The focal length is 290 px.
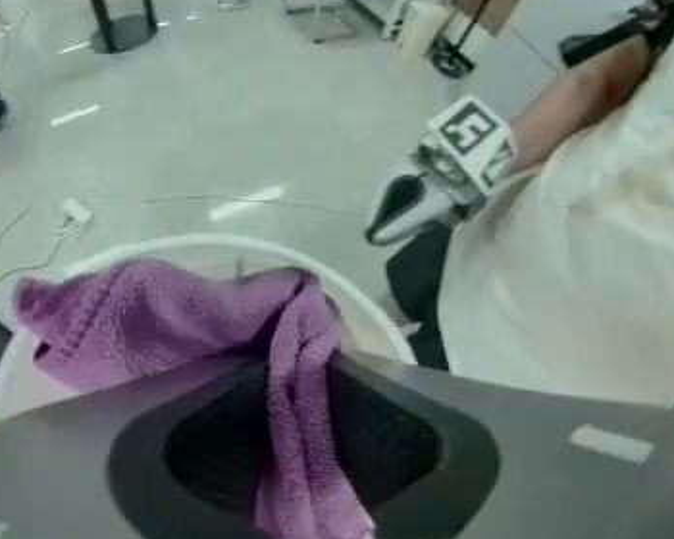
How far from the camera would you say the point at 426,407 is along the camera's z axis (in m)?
0.075

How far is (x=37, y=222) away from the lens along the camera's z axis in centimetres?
95.3

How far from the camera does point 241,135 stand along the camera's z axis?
4.445 feet

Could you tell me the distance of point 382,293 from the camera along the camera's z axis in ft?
4.341

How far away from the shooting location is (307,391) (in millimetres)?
106

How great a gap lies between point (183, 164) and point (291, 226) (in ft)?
2.063

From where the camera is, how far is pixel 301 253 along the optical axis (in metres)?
1.276

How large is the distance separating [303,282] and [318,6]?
7.276ft

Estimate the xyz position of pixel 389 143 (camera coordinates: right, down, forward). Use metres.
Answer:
(0.324, -0.720, 1.581)

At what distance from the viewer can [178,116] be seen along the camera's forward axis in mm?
1288

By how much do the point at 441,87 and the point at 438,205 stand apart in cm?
213.0

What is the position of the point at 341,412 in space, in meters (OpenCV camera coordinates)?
(0.003, 0.051, 0.102)

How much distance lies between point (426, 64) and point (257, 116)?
1.515 meters

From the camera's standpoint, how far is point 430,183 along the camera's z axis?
32.0 centimetres

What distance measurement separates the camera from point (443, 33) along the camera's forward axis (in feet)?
6.481

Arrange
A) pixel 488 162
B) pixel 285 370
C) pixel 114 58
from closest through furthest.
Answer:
pixel 285 370, pixel 488 162, pixel 114 58

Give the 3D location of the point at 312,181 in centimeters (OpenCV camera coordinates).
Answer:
(-11.5, -43.2, 138.8)

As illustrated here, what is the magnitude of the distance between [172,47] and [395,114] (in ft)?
5.316

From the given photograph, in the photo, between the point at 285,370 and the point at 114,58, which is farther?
the point at 114,58

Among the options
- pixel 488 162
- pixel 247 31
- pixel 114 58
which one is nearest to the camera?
pixel 488 162

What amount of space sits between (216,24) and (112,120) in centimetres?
117.2

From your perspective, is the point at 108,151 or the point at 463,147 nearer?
the point at 463,147
